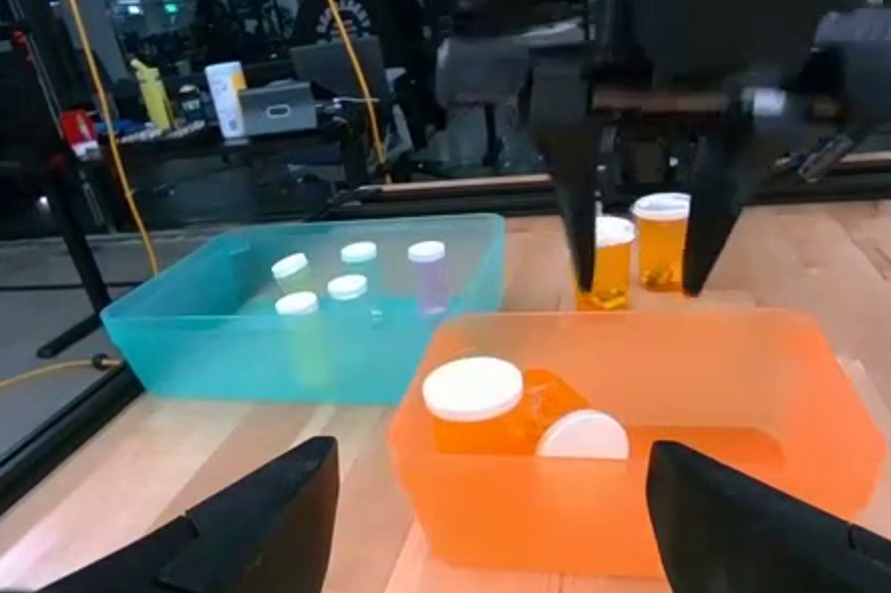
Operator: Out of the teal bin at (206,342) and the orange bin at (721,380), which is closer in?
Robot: orange bin
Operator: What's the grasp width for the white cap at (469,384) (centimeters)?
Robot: 4.6
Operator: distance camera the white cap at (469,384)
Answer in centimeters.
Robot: 30.3
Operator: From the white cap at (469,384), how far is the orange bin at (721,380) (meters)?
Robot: 0.138
